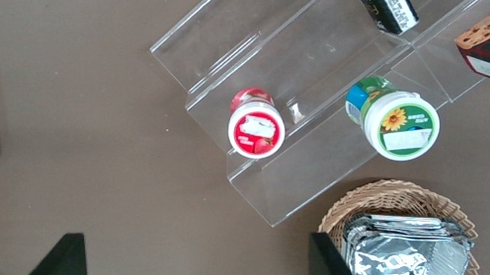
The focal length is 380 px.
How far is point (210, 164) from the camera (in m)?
0.57
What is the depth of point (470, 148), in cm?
55.0
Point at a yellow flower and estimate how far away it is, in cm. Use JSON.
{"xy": [394, 119], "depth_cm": 29.8}
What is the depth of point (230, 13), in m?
0.51
